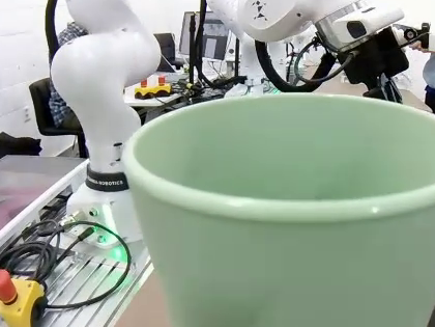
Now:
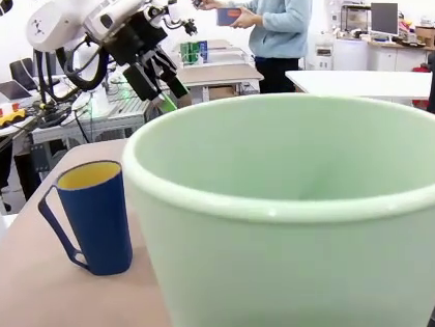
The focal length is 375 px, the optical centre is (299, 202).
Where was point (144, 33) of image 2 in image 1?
[391, 56]
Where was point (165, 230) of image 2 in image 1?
on the gripper
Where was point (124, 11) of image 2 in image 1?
[381, 25]
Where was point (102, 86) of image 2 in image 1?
[260, 81]
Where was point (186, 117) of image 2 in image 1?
moved
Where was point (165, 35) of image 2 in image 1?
[407, 62]
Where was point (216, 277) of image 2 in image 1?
on the gripper
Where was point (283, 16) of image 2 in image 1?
out of view
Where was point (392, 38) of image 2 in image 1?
out of view
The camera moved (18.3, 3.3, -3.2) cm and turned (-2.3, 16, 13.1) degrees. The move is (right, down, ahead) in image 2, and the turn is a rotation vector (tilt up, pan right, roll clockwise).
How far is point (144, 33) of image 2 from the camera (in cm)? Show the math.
Same point in image 1: (391, 56)
Lens distortion: too large to triangulate
Estimated depth ~ 51.4 cm
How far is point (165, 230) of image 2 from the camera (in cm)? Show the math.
Same point in image 1: it moves with the camera, so can't triangulate
Estimated depth ~ 6.2 cm
